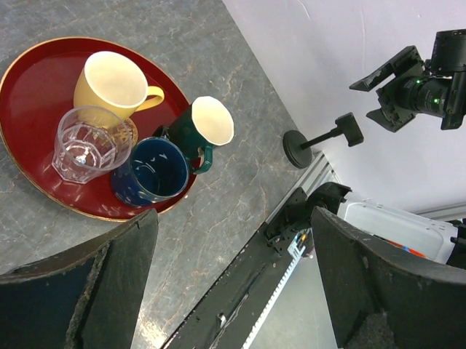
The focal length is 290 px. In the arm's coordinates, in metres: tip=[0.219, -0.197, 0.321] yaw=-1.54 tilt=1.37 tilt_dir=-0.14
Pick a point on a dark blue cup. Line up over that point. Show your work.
Dark blue cup: at (153, 176)
Where the gripper would land: (84, 267)
Offset right in the image ≈ 0.072 m
Offset up in the image ≈ 0.147 m
Image right, in the arm's axes = (cos(yaw), sin(yaw)) = (cos(-1.54), sin(-1.54)) = (0.031, -1.000)
Image up, in the arm's axes = (-sin(yaw), cos(yaw)) = (1.000, 0.031)
Move = offset right · image right + offset up · image up = 0.072 · (0.031, -1.000) + 0.147 · (1.000, 0.031) = (0.149, -0.067) m
Goal = tip + move = (0.219, -0.197) + (0.149, -0.067) = (0.368, -0.264) m
Length of the move = √(0.149² + (-0.067)²) = 0.163 m
Lined up before moving (within 0.02 m)? 0.163 ≥ 0.02, so no
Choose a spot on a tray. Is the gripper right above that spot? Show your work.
Tray: at (38, 83)
Where the gripper would land: (84, 267)
Offset right in the image ≈ -0.112 m
Offset up in the image ≈ 0.240 m
Image right, in the arm's axes = (cos(yaw), sin(yaw)) = (cos(-1.54), sin(-1.54)) = (0.031, -1.000)
Image up, in the arm's axes = (-sin(yaw), cos(yaw)) = (1.000, 0.031)
Move = offset right · image right + offset up · image up = -0.112 · (0.031, -1.000) + 0.240 · (1.000, 0.031) = (0.237, 0.119) m
Goal = tip + move = (0.219, -0.197) + (0.237, 0.119) = (0.456, -0.078) m
Length of the move = √(0.237² + 0.119²) = 0.265 m
Lined up (within 0.02 m)? 0.265 ≥ 0.02, so no
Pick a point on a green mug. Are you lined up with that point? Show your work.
Green mug: at (204, 127)
Where the gripper would land: (84, 267)
Offset right in the image ≈ 0.105 m
Offset up in the image ≈ 0.204 m
Image right, in the arm's axes = (cos(yaw), sin(yaw)) = (cos(-1.54), sin(-1.54)) = (0.031, -1.000)
Image up, in the arm's axes = (-sin(yaw), cos(yaw)) = (1.000, 0.031)
Move = offset right · image right + offset up · image up = 0.105 · (0.031, -1.000) + 0.204 · (1.000, 0.031) = (0.207, -0.099) m
Goal = tip + move = (0.219, -0.197) + (0.207, -0.099) = (0.426, -0.296) m
Length of the move = √(0.207² + (-0.099)²) = 0.229 m
Lined up (within 0.02 m)? 0.229 ≥ 0.02, so no
